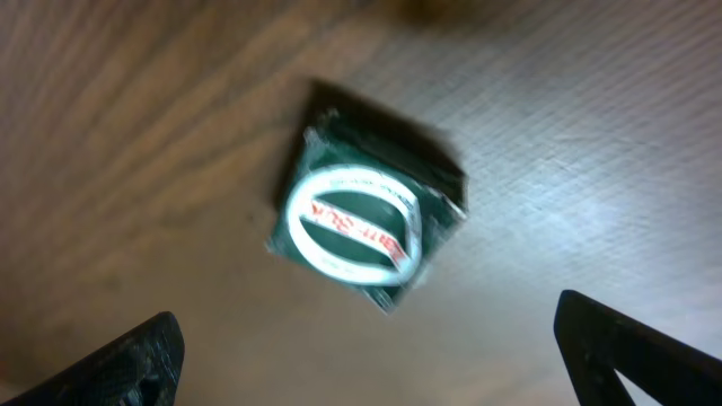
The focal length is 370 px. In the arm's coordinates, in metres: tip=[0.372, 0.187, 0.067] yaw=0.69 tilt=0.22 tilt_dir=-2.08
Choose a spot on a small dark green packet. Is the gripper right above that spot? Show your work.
Small dark green packet: pixel (375, 208)
Going straight down, the gripper lands at: (384, 232)
Gap right in the image ≈ -0.003 m
Gap up in the image ≈ 0.010 m
Image right, in the arm's axes = (cos(yaw), sin(yaw)) = (cos(0.69), sin(0.69)) = (0.771, 0.637)
Image up, in the arm's axes = (-sin(yaw), cos(yaw)) = (-0.637, 0.771)
Move = gap right × image right + gap up × image up = -0.003 × (0.771, 0.637) + 0.010 × (-0.637, 0.771) = (-0.009, 0.006) m
Goal = tip + move = (0.372, 0.187) + (-0.009, 0.006) = (0.363, 0.193) m
Distance to move = √((-0.009)² + 0.006²) = 0.011 m
Lined up (within 0.02 m)? 0.011 < 0.02, so yes
